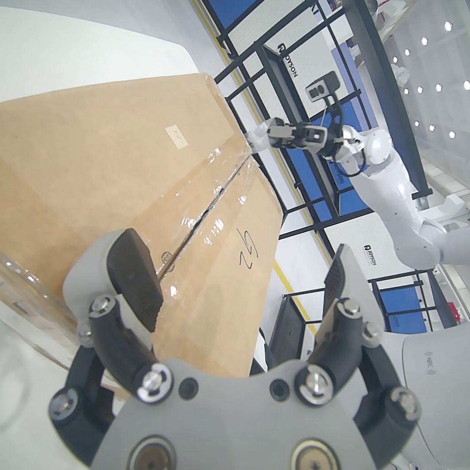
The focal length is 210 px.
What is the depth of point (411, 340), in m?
0.38
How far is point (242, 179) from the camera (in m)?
0.27
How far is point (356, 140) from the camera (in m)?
0.44
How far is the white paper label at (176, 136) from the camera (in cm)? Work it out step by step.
Actual size ~ 2.0 cm
Edge pixels: (170, 126), (183, 147)
Size in the image = sqrt((183 - 170)**2 + (147 - 126)**2) = 25 px
Distance from the camera = focal length * actual size / size in the image = 210 * 2.0 / 25 = 16.8 cm
